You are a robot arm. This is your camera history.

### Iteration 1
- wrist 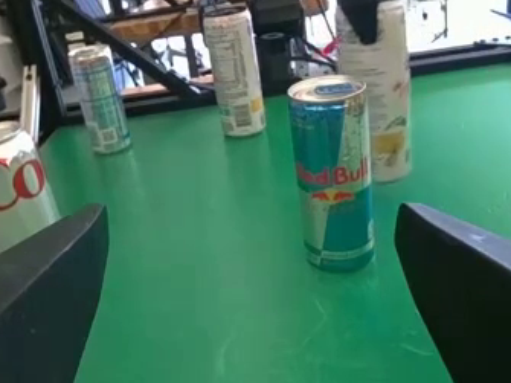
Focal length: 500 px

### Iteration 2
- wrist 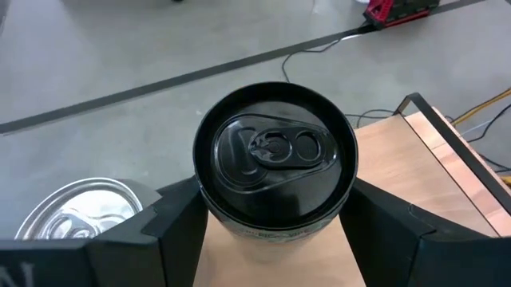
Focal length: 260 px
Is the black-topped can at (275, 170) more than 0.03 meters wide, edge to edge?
yes
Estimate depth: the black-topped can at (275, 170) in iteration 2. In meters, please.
0.086
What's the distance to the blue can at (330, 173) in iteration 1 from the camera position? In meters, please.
0.331
